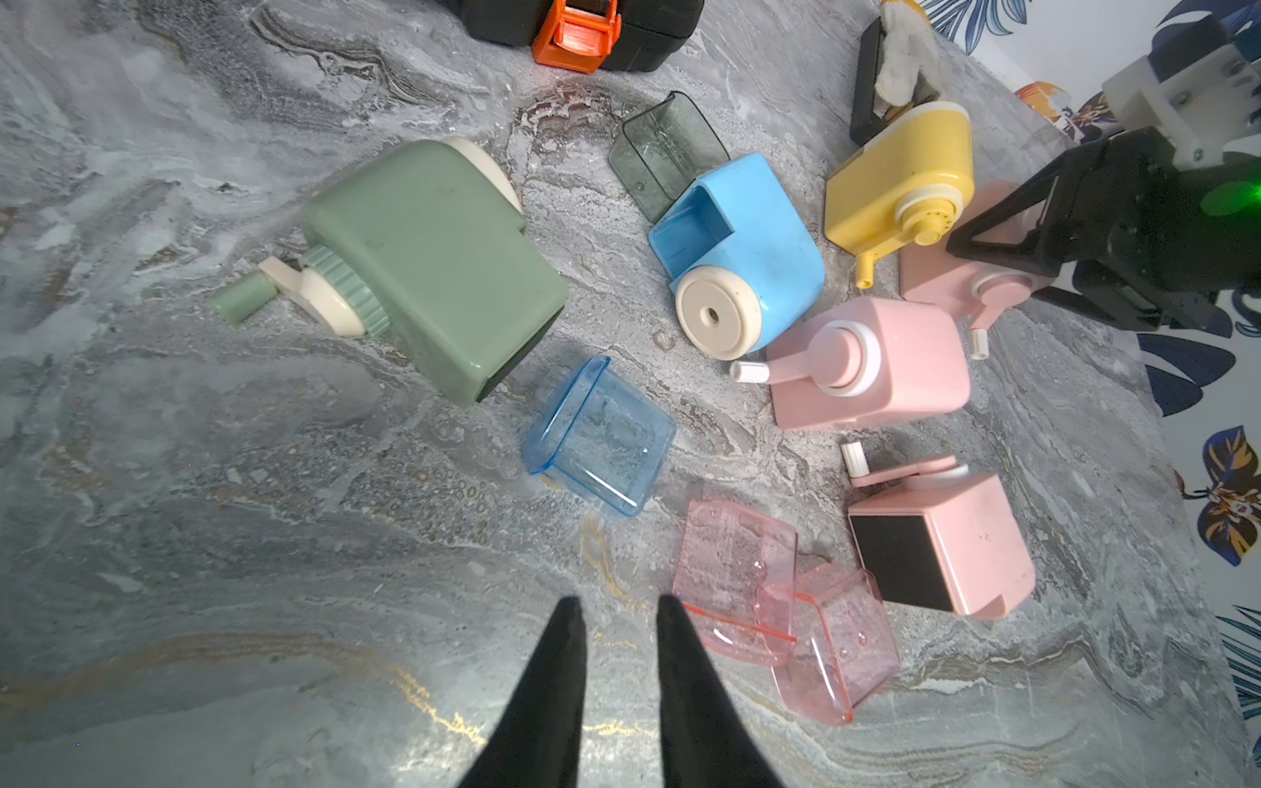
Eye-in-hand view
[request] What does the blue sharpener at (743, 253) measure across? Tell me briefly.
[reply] roughly 74 mm
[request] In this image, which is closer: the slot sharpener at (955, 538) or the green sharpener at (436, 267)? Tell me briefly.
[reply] Closer: the green sharpener
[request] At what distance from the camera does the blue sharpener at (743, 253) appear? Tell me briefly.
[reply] Roughly 210 mm.
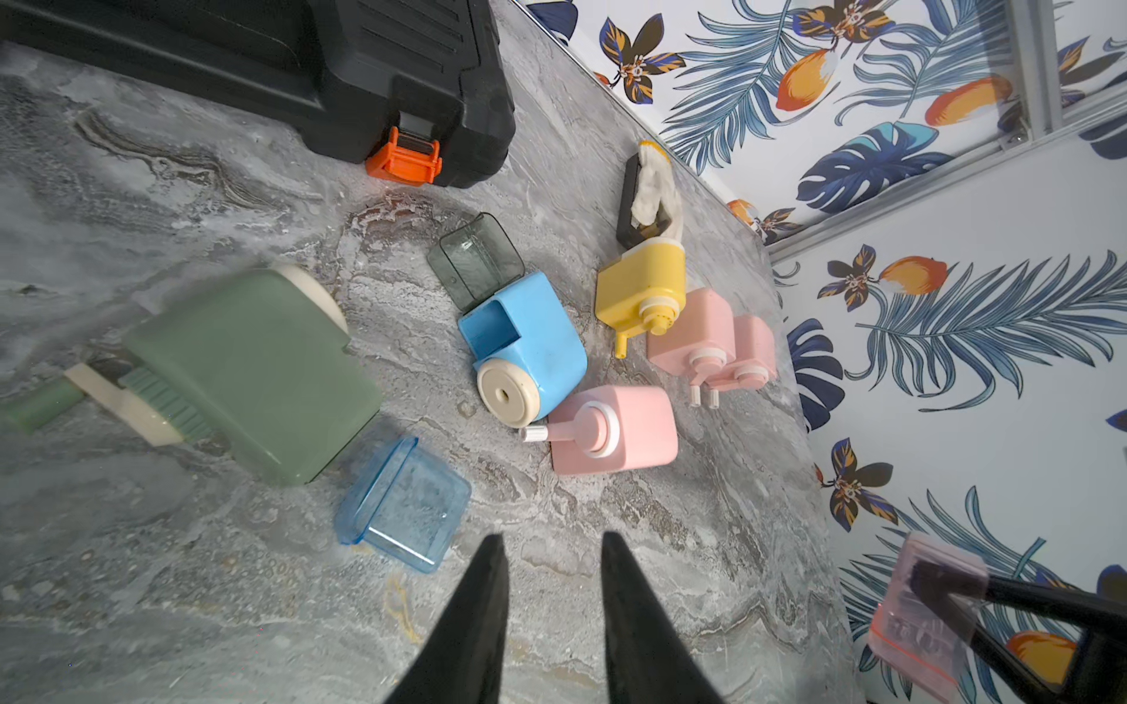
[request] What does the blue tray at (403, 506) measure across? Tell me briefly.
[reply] roughly 60 mm
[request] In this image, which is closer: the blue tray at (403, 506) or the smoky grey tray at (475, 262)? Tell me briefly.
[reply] Closer: the blue tray
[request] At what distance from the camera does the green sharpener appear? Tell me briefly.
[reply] Roughly 157 mm.
